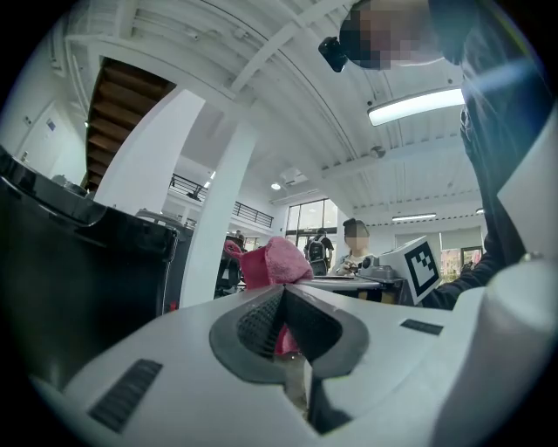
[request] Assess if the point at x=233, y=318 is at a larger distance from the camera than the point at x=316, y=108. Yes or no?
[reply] No
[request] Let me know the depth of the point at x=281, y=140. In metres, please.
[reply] 1.6
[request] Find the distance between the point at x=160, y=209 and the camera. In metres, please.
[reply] 3.5
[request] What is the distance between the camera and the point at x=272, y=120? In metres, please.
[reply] 1.5
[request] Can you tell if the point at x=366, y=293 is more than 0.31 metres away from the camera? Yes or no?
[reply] No
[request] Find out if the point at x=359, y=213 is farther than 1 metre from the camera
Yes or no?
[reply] Yes
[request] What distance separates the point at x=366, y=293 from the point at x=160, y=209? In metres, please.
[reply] 5.3
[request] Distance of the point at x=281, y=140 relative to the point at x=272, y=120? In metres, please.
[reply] 0.3
